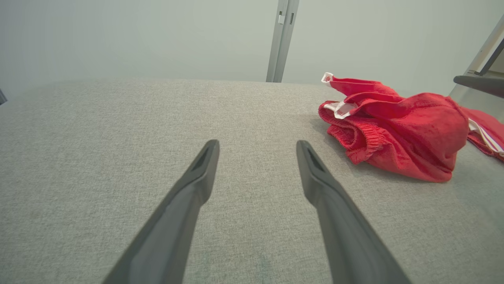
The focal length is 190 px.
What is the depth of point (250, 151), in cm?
24.6
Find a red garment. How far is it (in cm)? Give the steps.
Pixel: (401, 133)
Endpoints: (381, 168), (398, 94)
Apparent size = sqrt((398 - 381)**2 + (168 - 94)**2) = 76 px
Physical size ~ 9.8 cm
Depth = focal length * physical size / apparent size = 190 * 9.8 / 76 = 24.5 cm
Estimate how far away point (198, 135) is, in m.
0.256
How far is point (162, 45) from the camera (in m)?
0.623
